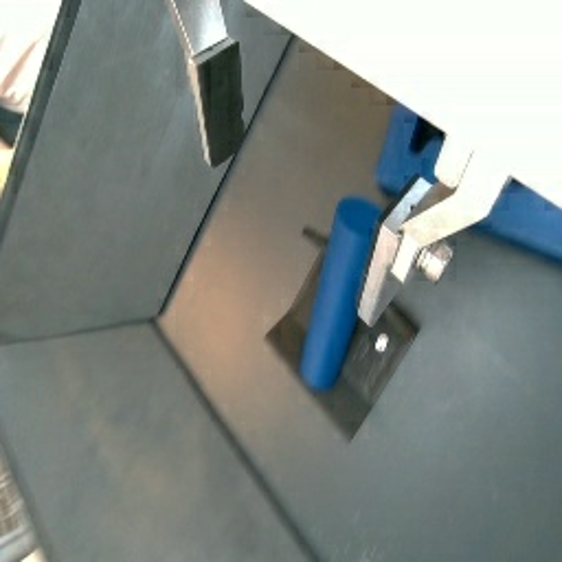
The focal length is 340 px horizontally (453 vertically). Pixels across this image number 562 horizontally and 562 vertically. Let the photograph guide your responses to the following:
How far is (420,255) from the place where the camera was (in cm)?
10.5

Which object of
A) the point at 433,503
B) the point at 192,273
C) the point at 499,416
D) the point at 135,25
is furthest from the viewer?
the point at 192,273

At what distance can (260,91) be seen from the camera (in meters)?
0.42

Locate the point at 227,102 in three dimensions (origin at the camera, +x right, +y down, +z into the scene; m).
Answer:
(-0.021, -0.059, 0.151)

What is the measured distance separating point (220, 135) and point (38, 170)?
0.36 metres

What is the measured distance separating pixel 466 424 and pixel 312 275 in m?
0.19

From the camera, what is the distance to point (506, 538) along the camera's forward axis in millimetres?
305

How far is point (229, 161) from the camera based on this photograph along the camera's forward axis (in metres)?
0.44

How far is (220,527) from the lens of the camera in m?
0.38

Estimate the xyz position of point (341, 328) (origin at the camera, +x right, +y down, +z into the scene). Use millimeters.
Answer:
(58, 31, 298)

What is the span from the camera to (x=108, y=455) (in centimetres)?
40.9

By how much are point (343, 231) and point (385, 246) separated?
146 millimetres

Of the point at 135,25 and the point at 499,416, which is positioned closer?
the point at 499,416

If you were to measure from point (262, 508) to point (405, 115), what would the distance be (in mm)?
348

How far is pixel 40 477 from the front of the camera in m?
0.39

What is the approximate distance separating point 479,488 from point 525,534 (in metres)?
0.04

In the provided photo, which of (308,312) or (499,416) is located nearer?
(499,416)

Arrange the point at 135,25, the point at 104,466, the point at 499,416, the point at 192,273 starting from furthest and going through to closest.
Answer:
1. the point at 192,273
2. the point at 104,466
3. the point at 135,25
4. the point at 499,416

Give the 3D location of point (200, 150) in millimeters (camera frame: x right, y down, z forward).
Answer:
(-92, -122, 427)

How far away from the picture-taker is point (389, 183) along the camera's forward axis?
1.013 feet

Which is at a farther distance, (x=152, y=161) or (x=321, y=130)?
(x=152, y=161)

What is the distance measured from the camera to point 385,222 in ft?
0.35

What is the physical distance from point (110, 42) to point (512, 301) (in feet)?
1.50
